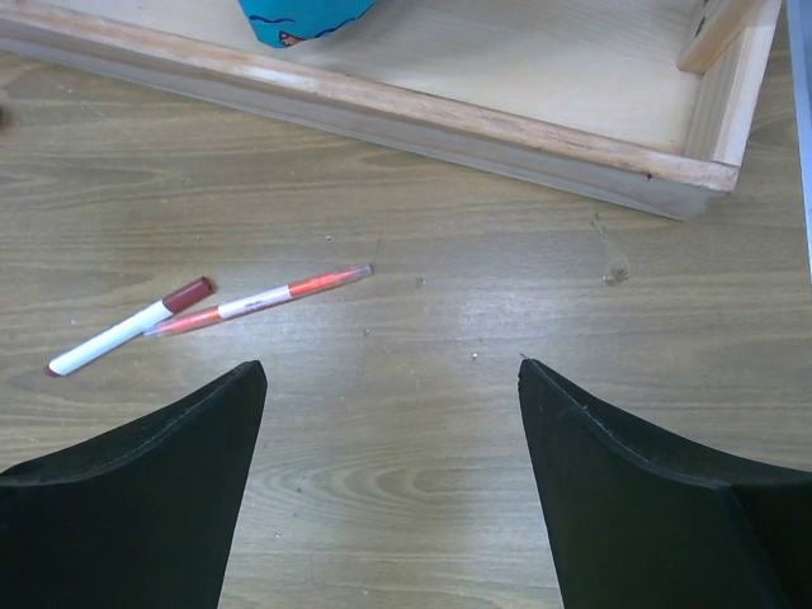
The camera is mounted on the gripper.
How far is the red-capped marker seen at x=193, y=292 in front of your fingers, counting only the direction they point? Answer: approximately 13.9 cm
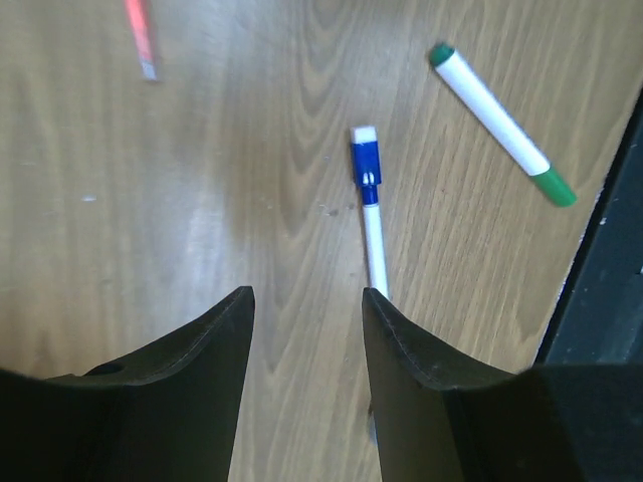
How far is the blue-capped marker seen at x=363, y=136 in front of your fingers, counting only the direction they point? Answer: approximately 9.0 cm
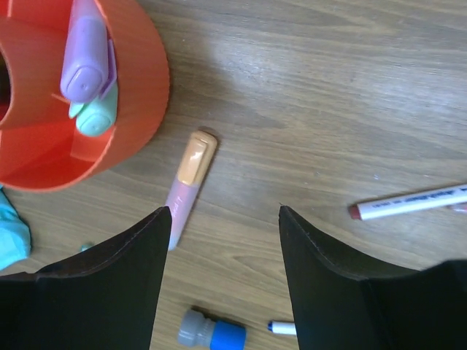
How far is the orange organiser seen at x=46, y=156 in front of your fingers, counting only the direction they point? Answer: approximately 7.2 cm
